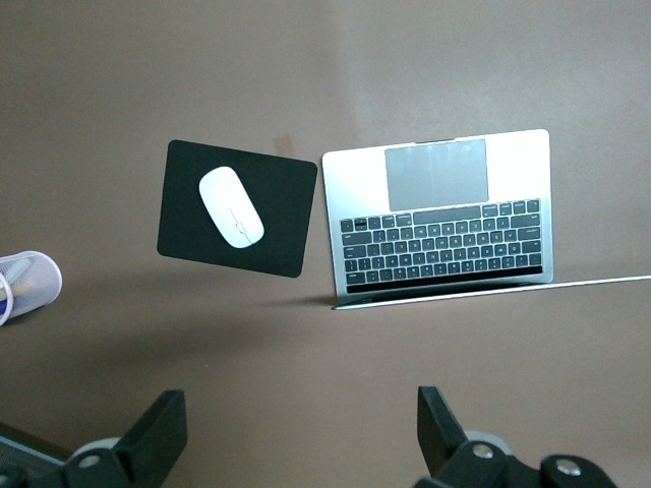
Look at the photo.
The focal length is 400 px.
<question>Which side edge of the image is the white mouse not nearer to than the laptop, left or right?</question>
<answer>right</answer>
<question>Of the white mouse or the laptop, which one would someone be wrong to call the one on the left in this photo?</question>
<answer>the laptop</answer>
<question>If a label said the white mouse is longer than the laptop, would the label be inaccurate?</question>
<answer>yes</answer>
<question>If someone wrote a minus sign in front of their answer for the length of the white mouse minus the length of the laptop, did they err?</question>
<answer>no</answer>
